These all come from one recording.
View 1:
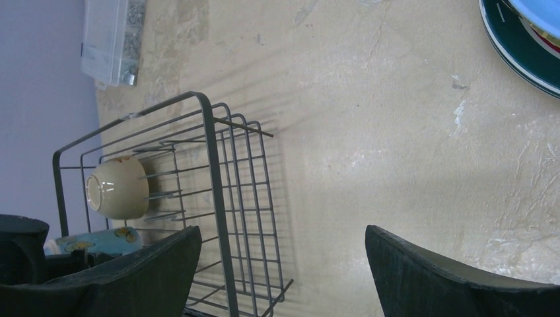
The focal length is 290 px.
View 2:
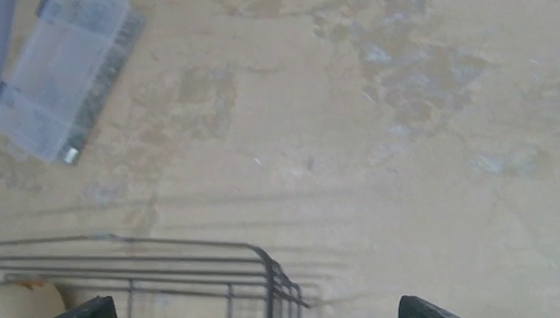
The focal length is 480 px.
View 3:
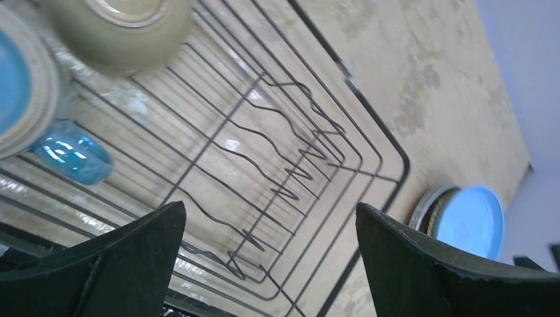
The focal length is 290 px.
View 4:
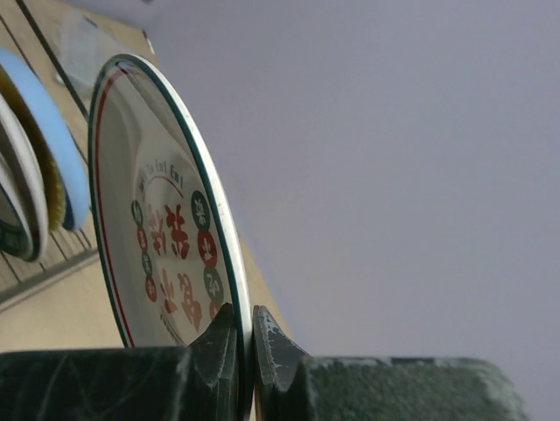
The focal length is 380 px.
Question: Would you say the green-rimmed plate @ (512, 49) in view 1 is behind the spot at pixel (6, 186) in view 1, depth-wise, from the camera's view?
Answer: no

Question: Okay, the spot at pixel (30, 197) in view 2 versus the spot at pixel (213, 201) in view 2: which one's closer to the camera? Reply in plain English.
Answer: Should be the spot at pixel (213, 201) in view 2.

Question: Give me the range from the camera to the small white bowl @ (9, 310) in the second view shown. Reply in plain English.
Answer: 431 mm, roughly.

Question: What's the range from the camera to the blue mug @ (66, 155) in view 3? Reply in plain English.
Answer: That's 168 mm.

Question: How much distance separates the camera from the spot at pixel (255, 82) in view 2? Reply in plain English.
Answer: It's about 468 mm away.

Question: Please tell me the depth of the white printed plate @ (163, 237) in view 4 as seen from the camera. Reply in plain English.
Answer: 175 mm.

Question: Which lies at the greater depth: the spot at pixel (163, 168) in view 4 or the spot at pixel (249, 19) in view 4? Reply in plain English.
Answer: I think the spot at pixel (249, 19) in view 4.

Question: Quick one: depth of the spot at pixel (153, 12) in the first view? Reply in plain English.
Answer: Depth: 481 mm.

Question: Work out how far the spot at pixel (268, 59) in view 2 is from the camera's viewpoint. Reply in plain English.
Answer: The camera is 468 mm from the spot at pixel (268, 59) in view 2.

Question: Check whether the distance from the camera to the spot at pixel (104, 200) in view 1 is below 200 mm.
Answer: no

